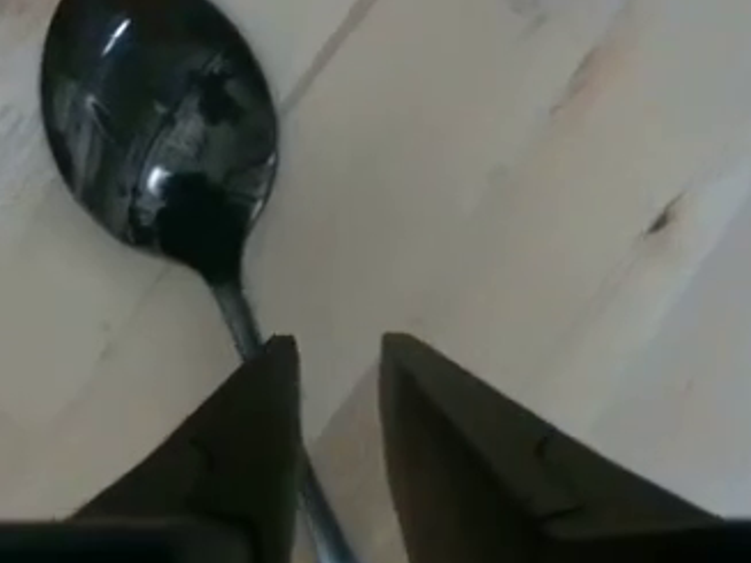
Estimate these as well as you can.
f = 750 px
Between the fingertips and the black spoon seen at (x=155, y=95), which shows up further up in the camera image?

the black spoon seen at (x=155, y=95)

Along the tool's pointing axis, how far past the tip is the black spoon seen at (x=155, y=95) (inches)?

about 1.2 in

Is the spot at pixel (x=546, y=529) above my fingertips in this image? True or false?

false

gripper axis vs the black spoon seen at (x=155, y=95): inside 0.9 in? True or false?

false

